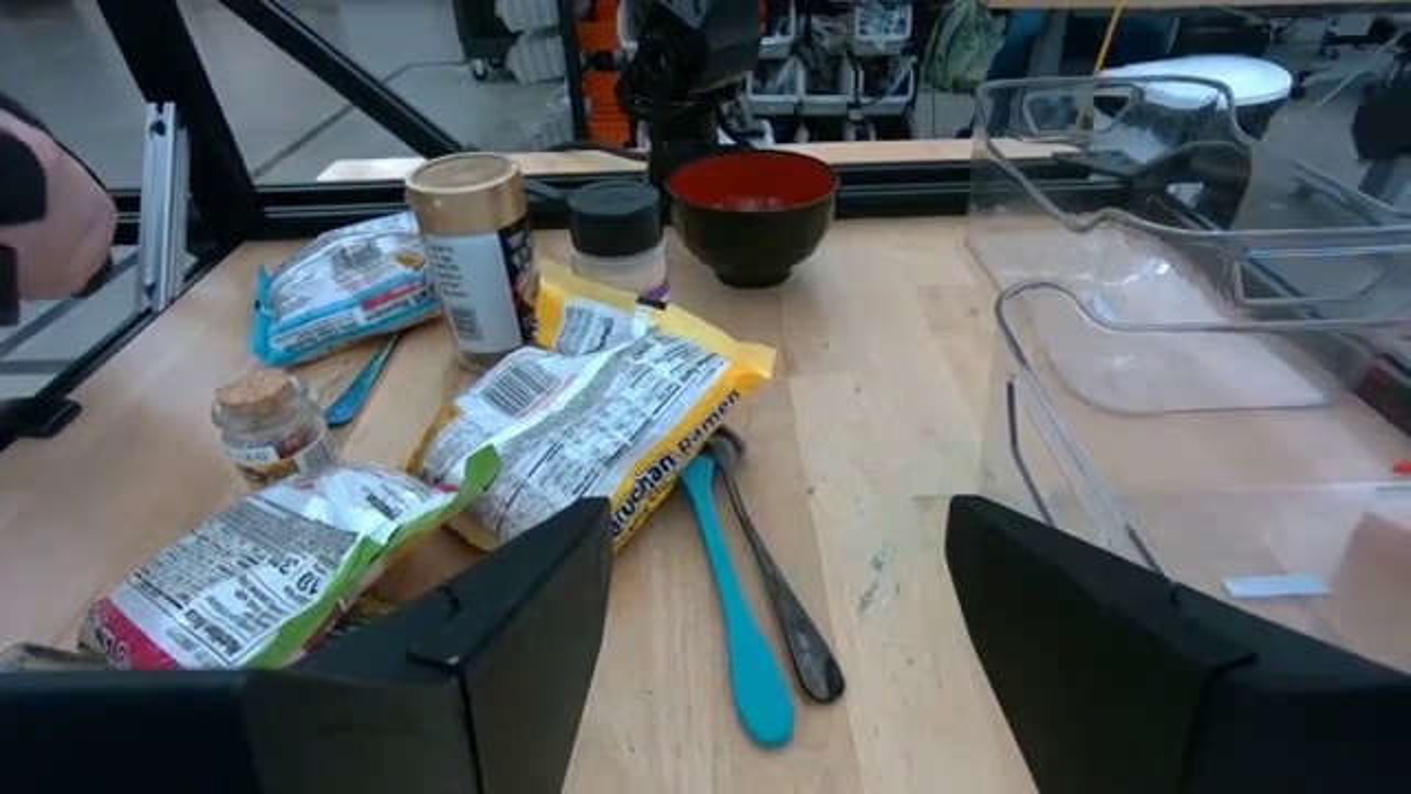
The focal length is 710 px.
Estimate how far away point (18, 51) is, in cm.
370.0
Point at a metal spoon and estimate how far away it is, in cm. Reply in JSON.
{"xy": [816, 664], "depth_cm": 25.8}
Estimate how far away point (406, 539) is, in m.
0.224
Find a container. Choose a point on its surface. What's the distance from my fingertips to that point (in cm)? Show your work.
Where the fingertips would meet: pixel (778, 522), depth: about 10.9 cm
Container: pixel (468, 186), depth: about 35.4 cm
Ahead = object depth - fingertip depth = 35.4 - 10.9 = 24.5 cm
Right of the fingertips: about -13.1 cm
Down from the fingertips: about -12.6 cm
Distance = sqrt(ahead^2 + right^2 + down^2) = sqrt(24.5^2 + (-13.1)^2 + (-12.6)^2) = 30.5 cm
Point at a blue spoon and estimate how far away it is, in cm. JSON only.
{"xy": [757, 676], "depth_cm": 25.3}
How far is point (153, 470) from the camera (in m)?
0.359
